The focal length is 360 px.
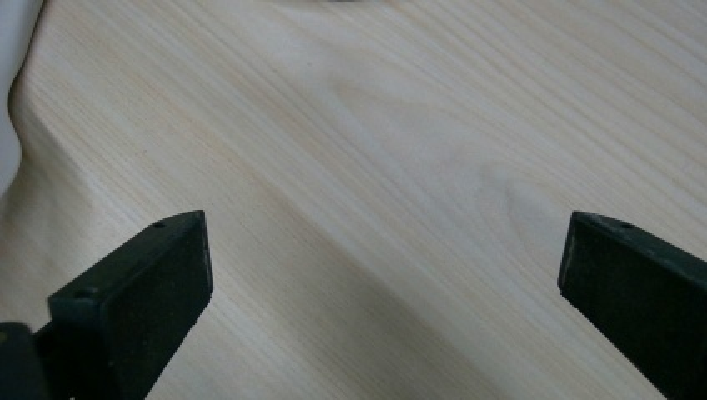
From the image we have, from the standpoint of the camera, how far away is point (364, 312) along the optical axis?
143mm

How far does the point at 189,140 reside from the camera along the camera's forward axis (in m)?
0.156

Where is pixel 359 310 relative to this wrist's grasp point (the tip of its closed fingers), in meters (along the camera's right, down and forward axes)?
(-0.006, 0.037, 0.031)

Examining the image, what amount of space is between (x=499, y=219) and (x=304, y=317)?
0.296ft

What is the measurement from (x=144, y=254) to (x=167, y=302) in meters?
0.011

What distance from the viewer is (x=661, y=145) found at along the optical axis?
0.163m

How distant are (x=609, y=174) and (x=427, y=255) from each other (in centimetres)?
9.1

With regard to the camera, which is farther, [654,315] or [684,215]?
[684,215]

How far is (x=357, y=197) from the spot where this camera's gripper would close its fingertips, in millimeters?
42

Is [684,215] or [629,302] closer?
[629,302]

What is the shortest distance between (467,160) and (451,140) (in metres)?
0.011

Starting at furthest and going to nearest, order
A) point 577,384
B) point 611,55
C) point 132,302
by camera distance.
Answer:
point 611,55 → point 577,384 → point 132,302

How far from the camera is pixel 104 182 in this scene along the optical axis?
15.1 centimetres

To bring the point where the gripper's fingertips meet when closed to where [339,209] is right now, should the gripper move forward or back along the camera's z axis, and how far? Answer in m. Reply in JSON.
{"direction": "forward", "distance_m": 0.039}

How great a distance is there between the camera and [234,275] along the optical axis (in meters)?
0.144

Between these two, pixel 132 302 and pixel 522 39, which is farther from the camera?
pixel 522 39

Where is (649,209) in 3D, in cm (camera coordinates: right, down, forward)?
(12.9, 0.4, 15.7)

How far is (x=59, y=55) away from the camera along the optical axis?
16.3 centimetres

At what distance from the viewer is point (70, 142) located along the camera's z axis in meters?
0.154

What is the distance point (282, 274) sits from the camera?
0.145 metres

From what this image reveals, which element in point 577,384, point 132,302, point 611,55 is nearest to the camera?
point 132,302

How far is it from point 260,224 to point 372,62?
89 mm

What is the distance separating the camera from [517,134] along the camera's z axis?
6.38 inches

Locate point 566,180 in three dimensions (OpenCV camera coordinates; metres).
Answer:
(0.093, -0.008, 0.158)

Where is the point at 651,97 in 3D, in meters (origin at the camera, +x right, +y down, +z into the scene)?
(0.140, -0.048, 0.169)

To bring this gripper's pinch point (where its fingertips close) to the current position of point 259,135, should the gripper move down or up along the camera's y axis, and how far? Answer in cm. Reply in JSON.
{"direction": "up", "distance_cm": 3.4}

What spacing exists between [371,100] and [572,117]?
0.093m
